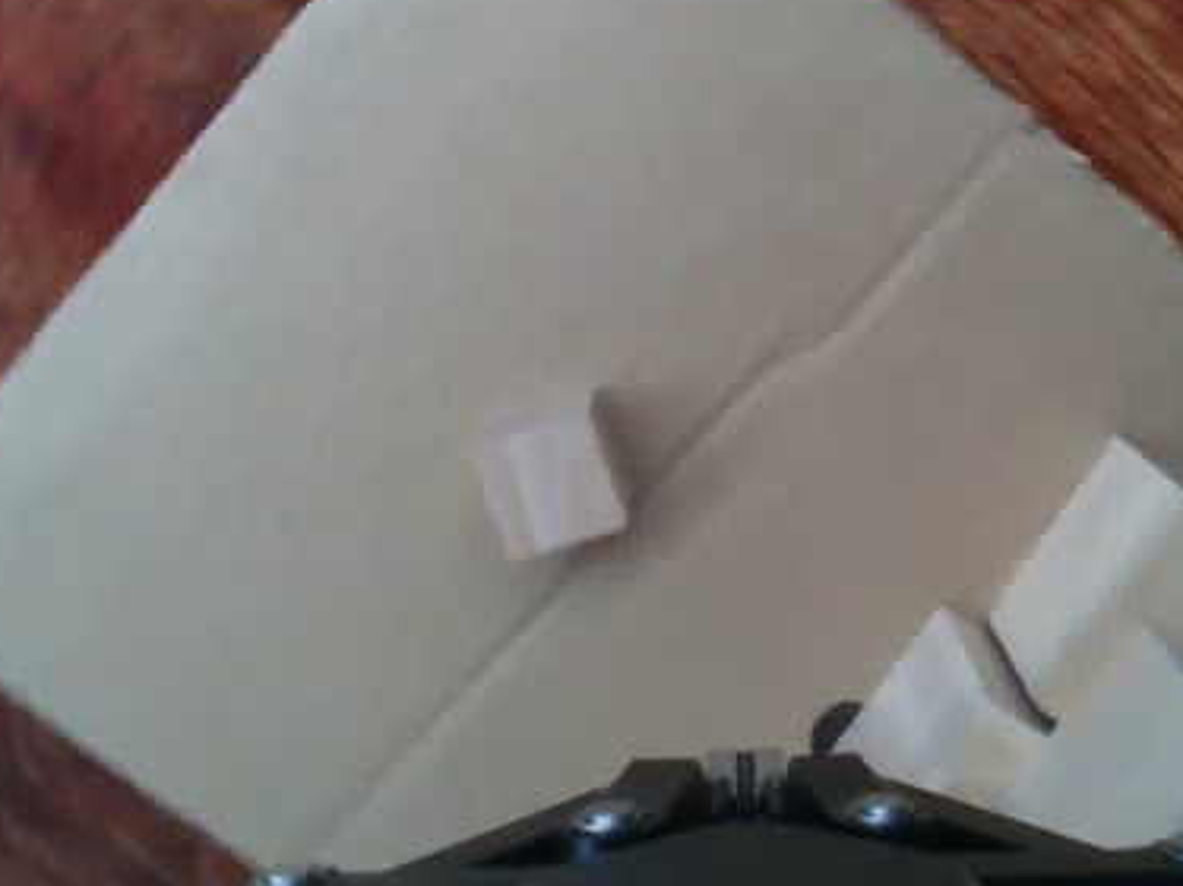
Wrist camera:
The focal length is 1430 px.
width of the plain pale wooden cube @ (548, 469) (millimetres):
33
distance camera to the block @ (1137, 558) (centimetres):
33.7
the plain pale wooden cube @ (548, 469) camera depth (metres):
0.341
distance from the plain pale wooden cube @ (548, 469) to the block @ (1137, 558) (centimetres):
14.1
